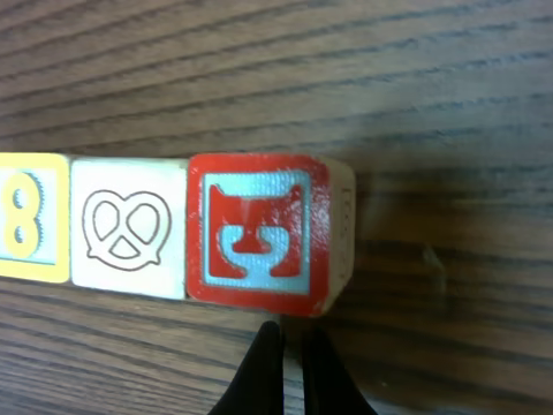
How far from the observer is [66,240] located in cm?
8.8

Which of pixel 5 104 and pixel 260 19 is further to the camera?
pixel 5 104

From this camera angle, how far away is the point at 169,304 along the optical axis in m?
0.116

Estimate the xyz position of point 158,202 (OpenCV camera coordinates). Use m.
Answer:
(-0.024, -0.001, 0.080)

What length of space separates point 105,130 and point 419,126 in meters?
0.095

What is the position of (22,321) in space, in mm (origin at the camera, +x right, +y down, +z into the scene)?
(-89, 40, 138)

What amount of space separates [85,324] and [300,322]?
0.075m

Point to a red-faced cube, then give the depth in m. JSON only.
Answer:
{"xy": [256, 235], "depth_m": 0.072}

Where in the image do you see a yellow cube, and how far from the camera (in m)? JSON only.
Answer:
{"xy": [23, 217], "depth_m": 0.092}

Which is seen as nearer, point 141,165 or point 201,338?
point 141,165

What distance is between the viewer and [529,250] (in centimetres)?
8.2

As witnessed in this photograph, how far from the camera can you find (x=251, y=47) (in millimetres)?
103

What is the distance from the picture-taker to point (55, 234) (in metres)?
0.089

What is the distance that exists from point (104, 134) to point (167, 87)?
1.06 inches

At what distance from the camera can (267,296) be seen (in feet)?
0.236

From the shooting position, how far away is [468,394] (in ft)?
0.287

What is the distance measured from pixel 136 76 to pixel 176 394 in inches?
3.86

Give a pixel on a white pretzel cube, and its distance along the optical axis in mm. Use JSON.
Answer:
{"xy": [127, 228], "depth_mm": 83}

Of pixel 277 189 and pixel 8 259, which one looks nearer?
pixel 277 189

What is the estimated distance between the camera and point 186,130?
0.112 metres
